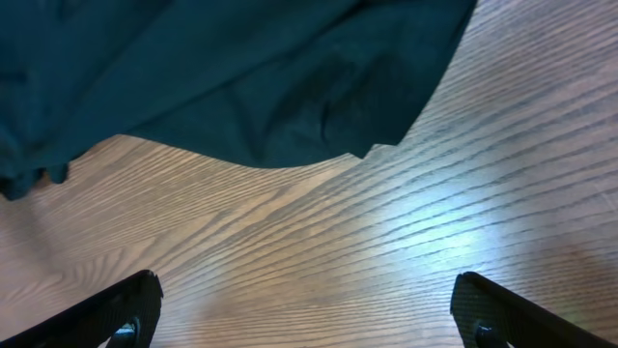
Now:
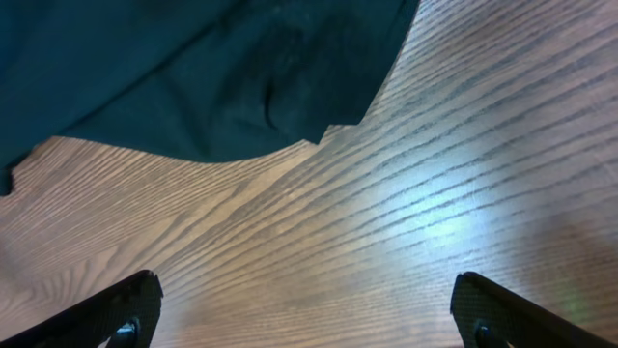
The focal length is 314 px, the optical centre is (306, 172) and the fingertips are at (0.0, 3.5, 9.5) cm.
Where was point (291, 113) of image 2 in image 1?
[343, 131]
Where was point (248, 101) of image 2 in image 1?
[308, 119]
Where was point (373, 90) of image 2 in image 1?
[412, 117]
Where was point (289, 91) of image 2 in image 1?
[343, 113]
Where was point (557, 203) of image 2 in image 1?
[561, 224]
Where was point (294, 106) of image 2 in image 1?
[347, 126]
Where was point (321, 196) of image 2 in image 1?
[354, 204]
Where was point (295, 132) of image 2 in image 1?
[344, 147]
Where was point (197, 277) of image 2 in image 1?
[227, 272]
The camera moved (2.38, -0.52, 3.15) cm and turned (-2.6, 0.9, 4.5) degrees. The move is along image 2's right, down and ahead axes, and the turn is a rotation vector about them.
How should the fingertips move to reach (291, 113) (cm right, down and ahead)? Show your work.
Match in image 1: (343, 131)
Lens distortion: small
Without the rotation = (343, 131) rotated by (2.6, -0.9, -4.5) degrees = (334, 114)
Shift in x = 334 − 291 = 43 px
Pixels from centre = 334 − 306 = 28 px
Depth = (focal length × move right − pixels from centre × move ahead) / shift = (314 × 2.38 − 28 × 3.15) / 43 = (747.32 − 88.2) / 43 = 659.12 / 43 = 15.3 cm
Right of the camera = (x − centre x) × depth / focal length = (291 − 306) × 15.3 / 314 = -0.7 cm
Down from the camera = (y − centre y) × depth / focal length = (113 − 172) × 15.3 / 314 = -2.9 cm
Offset = (right, down, depth) − fingertips = (-0.7, -2.9, 15.3) − (0.0, 3.5, 9.5) = (-0.7, -6.4, 5.8) cm
Between the fingers? no
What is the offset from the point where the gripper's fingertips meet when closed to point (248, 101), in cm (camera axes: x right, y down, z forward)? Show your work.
Match in image 1: (308, 119)
Lens distortion: small
Without the rotation = (308, 119) rotated by (2.6, -0.9, -4.5) degrees = (298, 104)
Shift in x = 298 − 248 = 50 px
Pixels from centre = 298 − 306 = -8 px
Depth = (focal length × move right − pixels from centre × move ahead) / shift = (314 × 2.38 − (-8) × 3.15) / 50 = (747.32 − (-25.2)) / 50 = 772.52 / 50 = 15.5 cm
Right of the camera = (x − centre x) × depth / focal length = (248 − 306) × 15.5 / 314 = -2.9 cm
Down from the camera = (y − centre y) × depth / focal length = (101 − 172) × 15.5 / 314 = -3.5 cm
Offset = (right, down, depth) − fingertips = (-2.9, -3.5, 15.5) − (0.0, 3.5, 9.5) = (-2.9, -7.0, 6.0) cm
Between the fingers? no
